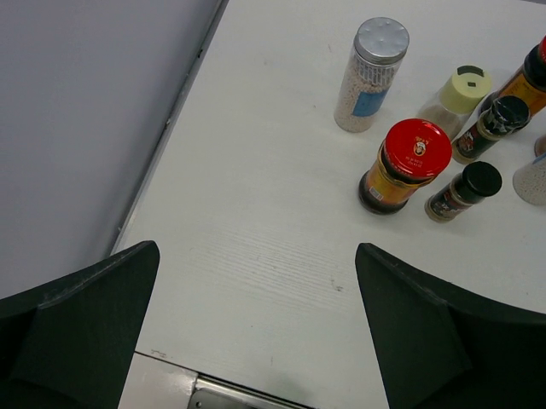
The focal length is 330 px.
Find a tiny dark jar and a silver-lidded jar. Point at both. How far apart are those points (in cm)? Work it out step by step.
Tiny dark jar: pixel (479, 182), depth ≈ 34.3 cm
Silver-lidded jar: pixel (381, 38), depth ≈ 34.6 cm
Offset across the image ≈ 18.1 cm
Depth offset = 34.6 - 34.3 = 0.3 cm
Straight-line distance = √(offset across the image² + depth offset²) = √(18.1² + 0.3²) = 18.1 cm
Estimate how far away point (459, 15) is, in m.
0.549
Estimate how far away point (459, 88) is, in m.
0.379
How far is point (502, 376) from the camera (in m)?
0.061
